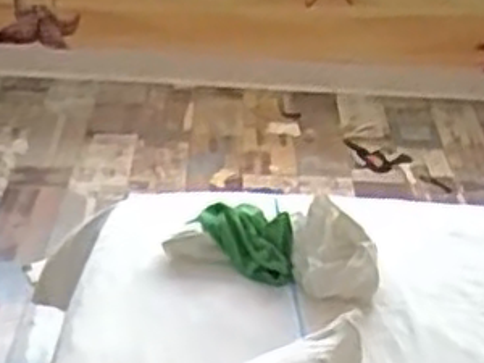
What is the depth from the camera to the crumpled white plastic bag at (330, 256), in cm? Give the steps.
Edge pixels: (325, 194), (325, 300)
True span parallel to the image plane ~ 16.2 cm
Apparent span = 300 - 194 = 106 px
Focal length ~ 1000 px
Depth = focal length * true span / apparent span = 1000 * 16.2 / 106 = 152.8 cm
